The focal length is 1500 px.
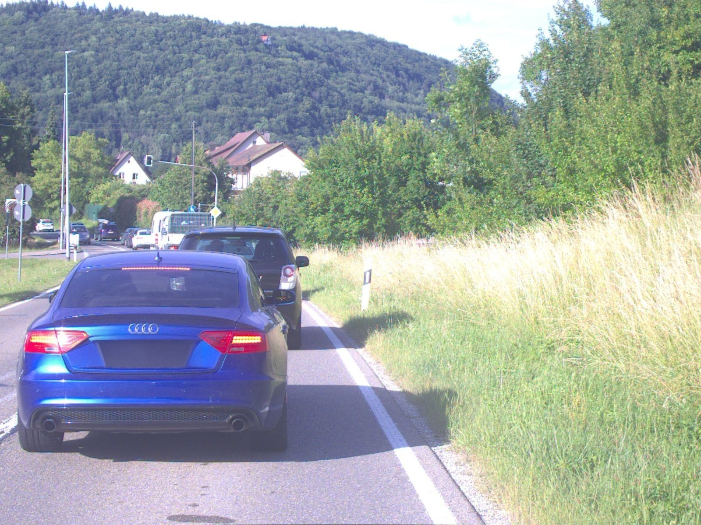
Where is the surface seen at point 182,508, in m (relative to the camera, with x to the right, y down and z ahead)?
(-0.94, 1.37, 8.43)

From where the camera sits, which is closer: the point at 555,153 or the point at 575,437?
the point at 575,437

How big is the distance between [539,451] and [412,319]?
1251cm

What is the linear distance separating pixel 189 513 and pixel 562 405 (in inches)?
166

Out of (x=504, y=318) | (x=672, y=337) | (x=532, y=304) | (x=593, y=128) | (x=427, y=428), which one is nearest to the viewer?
(x=427, y=428)

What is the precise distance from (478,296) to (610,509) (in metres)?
16.2

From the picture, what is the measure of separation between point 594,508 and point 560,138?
974 inches

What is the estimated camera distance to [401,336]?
63.8ft

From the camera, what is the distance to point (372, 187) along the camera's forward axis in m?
67.3

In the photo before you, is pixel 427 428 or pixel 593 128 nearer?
pixel 427 428

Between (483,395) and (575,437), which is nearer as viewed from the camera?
(575,437)

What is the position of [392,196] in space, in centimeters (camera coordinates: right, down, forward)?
(188, -295, 6735)

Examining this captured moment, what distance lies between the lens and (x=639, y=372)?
12667 mm

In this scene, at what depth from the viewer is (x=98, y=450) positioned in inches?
400

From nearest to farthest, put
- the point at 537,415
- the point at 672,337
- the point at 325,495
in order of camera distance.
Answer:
the point at 325,495, the point at 537,415, the point at 672,337

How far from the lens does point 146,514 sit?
8140 mm

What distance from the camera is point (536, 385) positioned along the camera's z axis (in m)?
12.6

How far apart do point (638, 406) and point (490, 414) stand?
119 centimetres

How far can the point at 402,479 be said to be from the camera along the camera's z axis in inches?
366

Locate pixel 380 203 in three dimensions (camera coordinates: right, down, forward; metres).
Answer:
(1.33, -2.63, 66.98)

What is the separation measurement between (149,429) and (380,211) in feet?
194

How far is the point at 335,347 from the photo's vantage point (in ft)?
65.3

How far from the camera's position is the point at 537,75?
41880 millimetres
